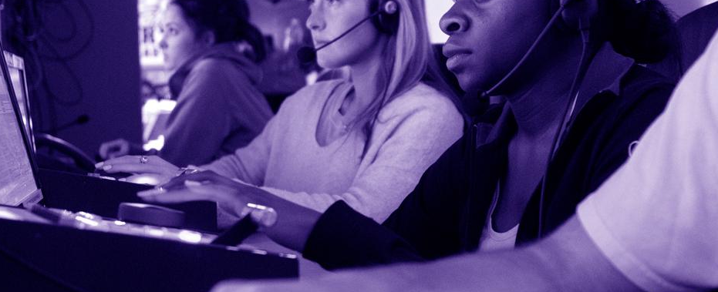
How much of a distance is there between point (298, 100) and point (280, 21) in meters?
3.06

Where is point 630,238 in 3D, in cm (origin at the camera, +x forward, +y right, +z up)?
(70, 21, -7)

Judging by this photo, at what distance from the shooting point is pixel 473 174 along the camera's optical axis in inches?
48.8

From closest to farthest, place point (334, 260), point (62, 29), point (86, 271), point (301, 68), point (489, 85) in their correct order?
1. point (86, 271)
2. point (334, 260)
3. point (489, 85)
4. point (62, 29)
5. point (301, 68)

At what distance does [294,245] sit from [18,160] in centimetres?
36

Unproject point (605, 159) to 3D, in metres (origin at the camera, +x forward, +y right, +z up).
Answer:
(1.01, 0.28, -0.02)

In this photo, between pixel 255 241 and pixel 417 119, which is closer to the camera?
pixel 255 241

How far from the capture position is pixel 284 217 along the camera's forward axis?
1.12 metres

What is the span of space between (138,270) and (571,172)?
57cm

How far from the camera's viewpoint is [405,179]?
1.66 m

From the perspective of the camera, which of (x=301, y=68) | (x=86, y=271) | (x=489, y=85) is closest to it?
(x=86, y=271)

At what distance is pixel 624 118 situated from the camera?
40.4 inches

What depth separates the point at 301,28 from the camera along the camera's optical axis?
485 cm

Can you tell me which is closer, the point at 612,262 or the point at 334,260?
the point at 612,262

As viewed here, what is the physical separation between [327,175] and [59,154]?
124 cm

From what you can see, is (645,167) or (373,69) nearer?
(645,167)

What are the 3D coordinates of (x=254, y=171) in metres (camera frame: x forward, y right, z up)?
(2.21, -0.26, -0.06)

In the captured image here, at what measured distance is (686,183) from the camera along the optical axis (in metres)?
0.69

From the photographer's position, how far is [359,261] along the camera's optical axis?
3.38 feet

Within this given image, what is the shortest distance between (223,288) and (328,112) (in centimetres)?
156

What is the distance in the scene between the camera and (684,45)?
1.27m

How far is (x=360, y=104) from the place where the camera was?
197 cm

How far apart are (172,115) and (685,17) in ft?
6.43
